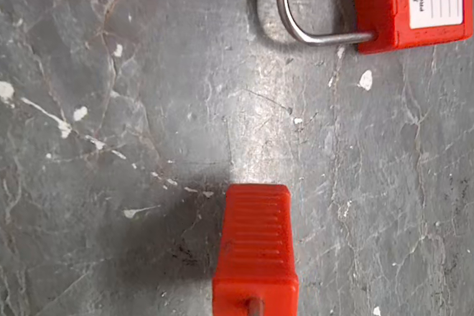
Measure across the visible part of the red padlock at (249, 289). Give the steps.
True size ≈ 2.0 cm
Edges: (212, 289), (298, 289)
Size in pixels = 298 − 212 = 86 px
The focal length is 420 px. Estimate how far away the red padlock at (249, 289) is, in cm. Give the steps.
Distance from the camera = focal length × true size ÷ size in pixels = 420 × 2.0 ÷ 86 = 9.8 cm
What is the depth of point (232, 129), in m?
0.15
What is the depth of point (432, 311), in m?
0.21
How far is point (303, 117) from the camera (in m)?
0.16
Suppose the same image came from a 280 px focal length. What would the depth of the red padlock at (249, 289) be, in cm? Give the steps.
Distance from the camera = focal length × true size ÷ size in pixels = 280 × 2.0 ÷ 86 = 6.5 cm
